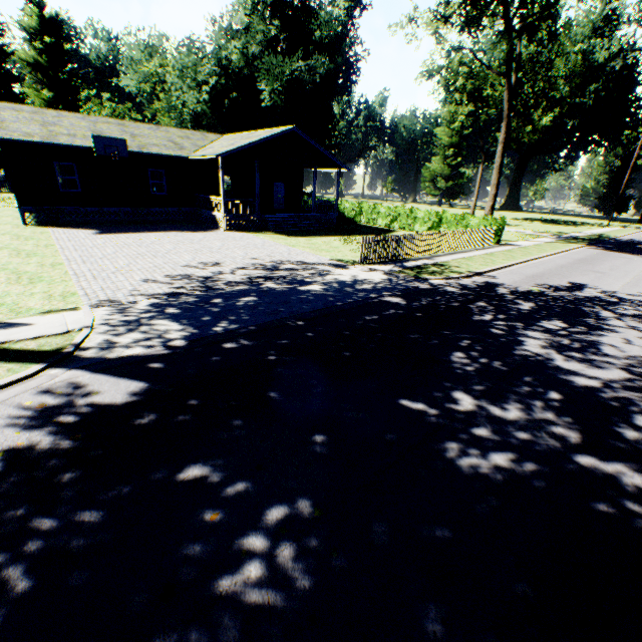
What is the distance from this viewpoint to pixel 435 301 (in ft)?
34.2

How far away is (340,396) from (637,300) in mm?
13453

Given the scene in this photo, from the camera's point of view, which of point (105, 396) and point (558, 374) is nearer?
point (105, 396)

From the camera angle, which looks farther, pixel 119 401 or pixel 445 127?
pixel 445 127

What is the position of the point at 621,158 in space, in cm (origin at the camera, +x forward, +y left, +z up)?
(6625, -6201, 3344)

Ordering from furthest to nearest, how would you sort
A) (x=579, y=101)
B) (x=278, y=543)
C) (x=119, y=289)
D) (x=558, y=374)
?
(x=579, y=101) → (x=119, y=289) → (x=558, y=374) → (x=278, y=543)

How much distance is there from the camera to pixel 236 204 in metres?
26.4

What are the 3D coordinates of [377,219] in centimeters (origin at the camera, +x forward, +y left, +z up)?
(2972, -525, 943)

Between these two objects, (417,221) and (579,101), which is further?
(579,101)

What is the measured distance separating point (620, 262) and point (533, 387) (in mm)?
20382

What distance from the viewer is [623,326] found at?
9414 millimetres

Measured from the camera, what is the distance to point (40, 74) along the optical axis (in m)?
43.4

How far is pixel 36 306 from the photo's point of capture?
26.9 ft

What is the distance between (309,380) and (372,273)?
8356mm

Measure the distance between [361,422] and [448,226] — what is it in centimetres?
2328

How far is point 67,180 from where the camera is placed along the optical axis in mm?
26672

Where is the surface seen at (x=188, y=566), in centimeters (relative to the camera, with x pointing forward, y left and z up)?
(294, 122, -224)

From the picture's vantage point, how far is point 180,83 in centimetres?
3481

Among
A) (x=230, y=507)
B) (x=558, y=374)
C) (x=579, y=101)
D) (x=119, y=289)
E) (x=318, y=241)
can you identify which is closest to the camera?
(x=230, y=507)

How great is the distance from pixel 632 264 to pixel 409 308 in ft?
62.2

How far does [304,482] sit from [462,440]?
241 centimetres

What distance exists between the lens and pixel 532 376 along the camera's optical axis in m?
6.45

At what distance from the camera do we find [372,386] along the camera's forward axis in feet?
18.9
